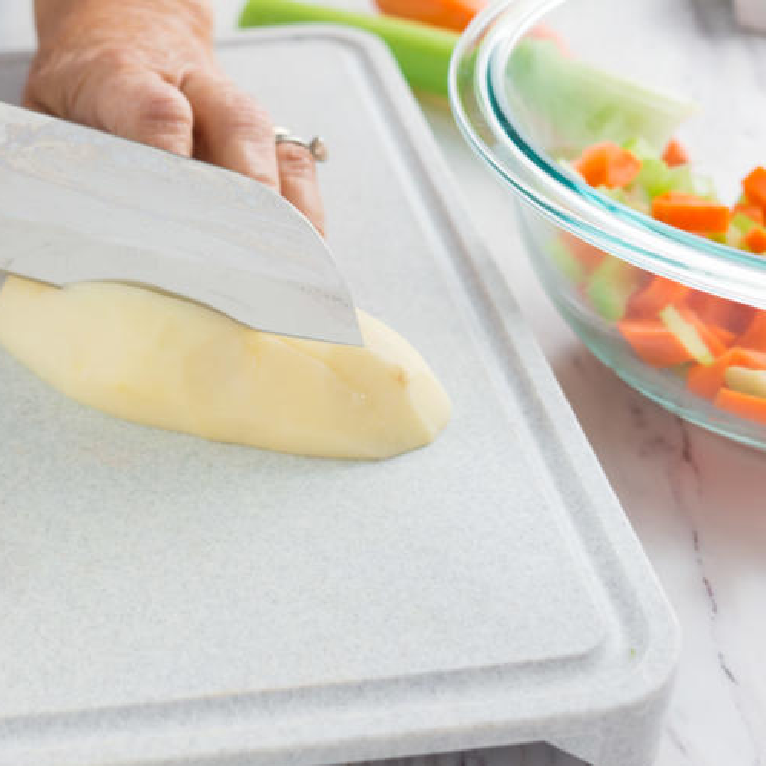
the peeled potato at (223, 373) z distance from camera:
20.4 inches.
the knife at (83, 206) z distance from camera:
20.5 inches.
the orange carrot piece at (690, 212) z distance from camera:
21.5 inches.
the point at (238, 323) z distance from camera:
20.4 inches.
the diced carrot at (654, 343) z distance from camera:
20.7 inches.
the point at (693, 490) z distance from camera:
21.0 inches.
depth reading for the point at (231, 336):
20.4 inches.
